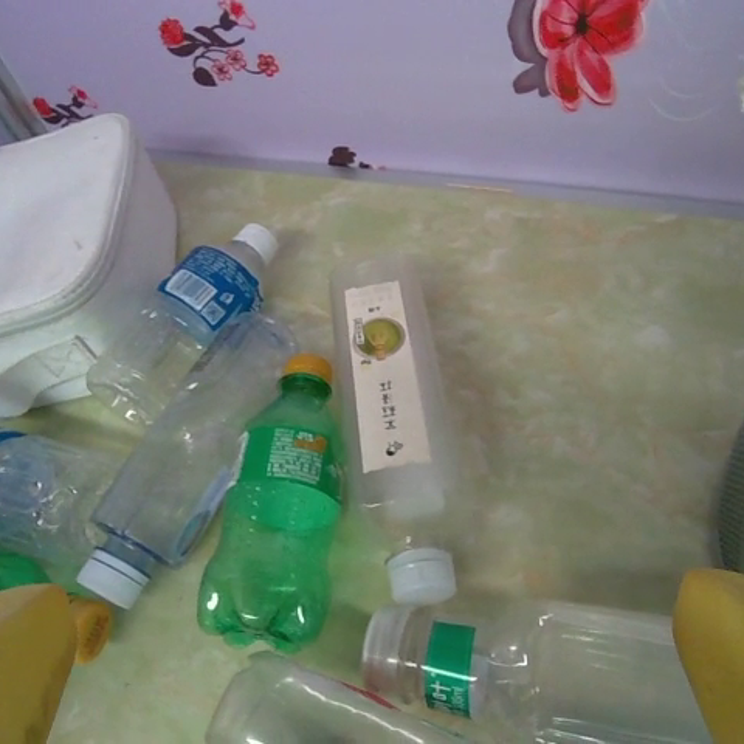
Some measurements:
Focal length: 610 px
Of the two objects, the white cap located at <423, 577> and the white label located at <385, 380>, the one with the shorter real length is the white cap.
Horizontal move in the image needed to bring the white label to the white box located at <6, 256>: left.
In this photo, the way the white label must go, left or right, to reach the white-capped bottle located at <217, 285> is left.
In this photo, the way the white-capped bottle must go, left or right, to reach the white cap located at <423, 577> is right.
The way the white label must go, vertically in the frame, to land at the white cap located at <423, 577> is down.
